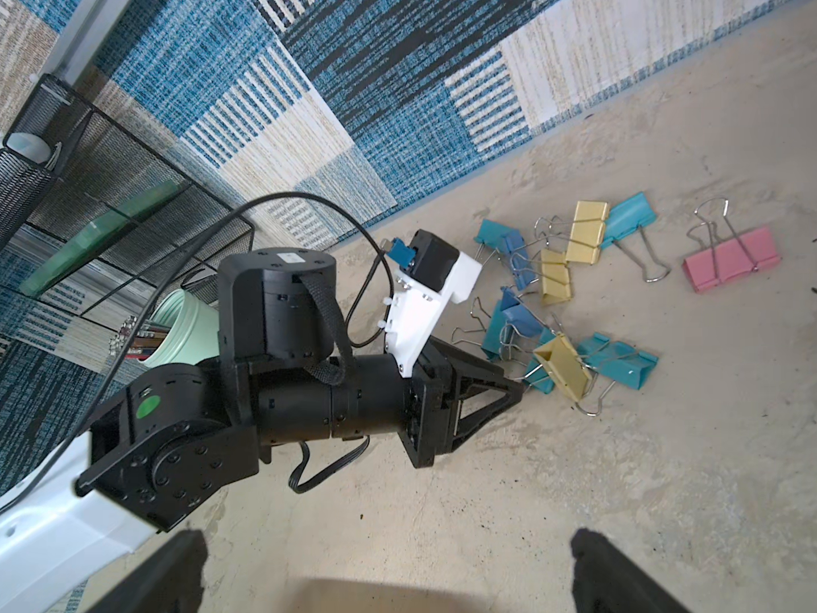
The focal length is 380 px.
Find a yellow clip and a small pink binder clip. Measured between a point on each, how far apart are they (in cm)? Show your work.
Yellow clip: pixel (555, 354), depth ≈ 29.6 cm
Small pink binder clip: pixel (744, 254), depth ≈ 28.2 cm
Gap in the image plane ≈ 15.0 cm
Depth gap = 29.6 - 28.2 = 1.4 cm
Total distance = sqrt(gap in the image plane^2 + depth gap^2) = sqrt(15.0^2 + 1.4^2) = 15.1 cm
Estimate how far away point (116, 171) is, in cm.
60.1
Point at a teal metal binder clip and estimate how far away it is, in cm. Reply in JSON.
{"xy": [619, 361], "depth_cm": 29.9}
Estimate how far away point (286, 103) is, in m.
0.511
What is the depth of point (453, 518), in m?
0.334
